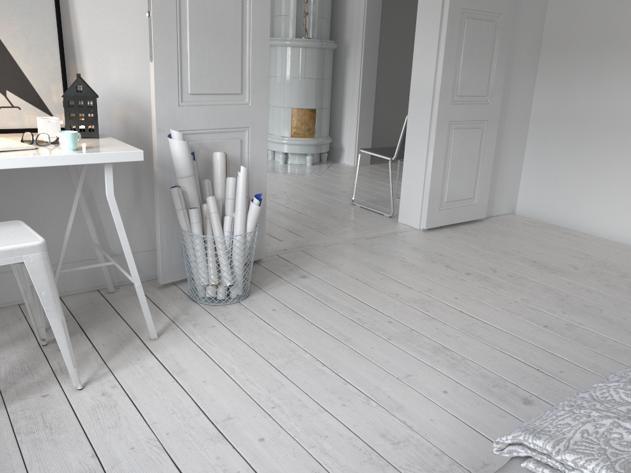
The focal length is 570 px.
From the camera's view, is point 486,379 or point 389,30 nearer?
point 486,379

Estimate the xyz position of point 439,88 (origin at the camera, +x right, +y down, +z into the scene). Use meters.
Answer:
(0.81, -0.97, 3.71)

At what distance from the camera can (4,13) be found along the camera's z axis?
2213mm

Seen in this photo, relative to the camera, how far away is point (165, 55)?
8.28 ft

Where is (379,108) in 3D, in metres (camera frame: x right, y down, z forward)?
(0.85, -1.70, 7.52)

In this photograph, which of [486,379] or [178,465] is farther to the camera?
[486,379]

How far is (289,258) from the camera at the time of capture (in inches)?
131

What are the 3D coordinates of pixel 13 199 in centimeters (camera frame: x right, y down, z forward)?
(-130, -16, 246)

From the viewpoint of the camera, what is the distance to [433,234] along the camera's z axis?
12.9 ft

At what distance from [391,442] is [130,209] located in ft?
5.62

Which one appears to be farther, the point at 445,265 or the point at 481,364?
the point at 445,265

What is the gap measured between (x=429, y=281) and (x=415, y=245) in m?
0.63

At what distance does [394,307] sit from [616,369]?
3.17ft

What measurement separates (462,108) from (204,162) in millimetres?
1961

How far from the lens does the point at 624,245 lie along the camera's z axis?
3908mm

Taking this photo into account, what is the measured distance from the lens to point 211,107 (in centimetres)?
276

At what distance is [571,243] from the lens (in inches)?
154

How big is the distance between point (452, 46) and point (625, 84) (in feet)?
4.11

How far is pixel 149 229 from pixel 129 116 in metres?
0.56

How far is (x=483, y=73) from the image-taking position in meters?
3.92

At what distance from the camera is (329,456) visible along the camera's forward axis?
1671 mm

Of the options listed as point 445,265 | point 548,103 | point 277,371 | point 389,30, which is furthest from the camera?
point 389,30

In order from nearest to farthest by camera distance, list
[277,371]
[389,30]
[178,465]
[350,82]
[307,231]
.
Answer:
1. [178,465]
2. [277,371]
3. [307,231]
4. [350,82]
5. [389,30]
